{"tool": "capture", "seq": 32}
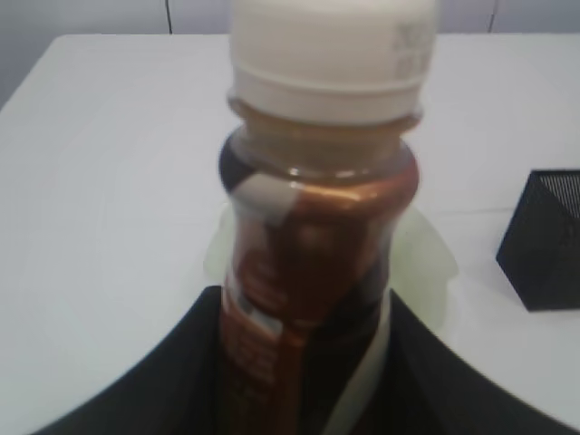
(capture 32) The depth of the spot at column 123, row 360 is 360 millimetres.
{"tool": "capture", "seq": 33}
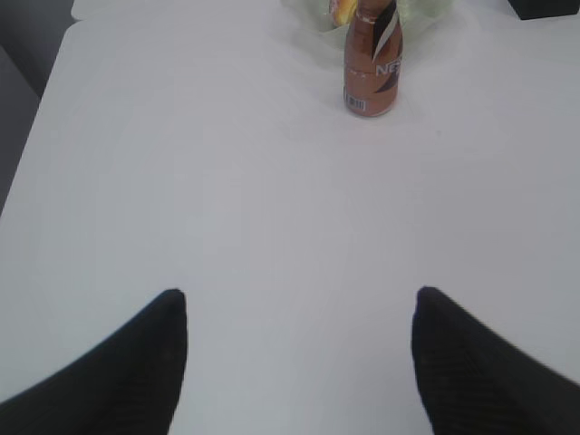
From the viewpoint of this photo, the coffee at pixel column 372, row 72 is 432 millimetres away.
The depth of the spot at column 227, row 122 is 496 millimetres.
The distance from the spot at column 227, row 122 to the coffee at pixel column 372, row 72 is 167 millimetres.
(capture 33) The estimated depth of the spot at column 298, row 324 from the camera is 351 millimetres.
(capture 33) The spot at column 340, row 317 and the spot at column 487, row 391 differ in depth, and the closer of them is the spot at column 487, row 391.
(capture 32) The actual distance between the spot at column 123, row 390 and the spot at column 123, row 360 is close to 320 millimetres.
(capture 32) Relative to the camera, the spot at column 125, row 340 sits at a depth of 375 millimetres.
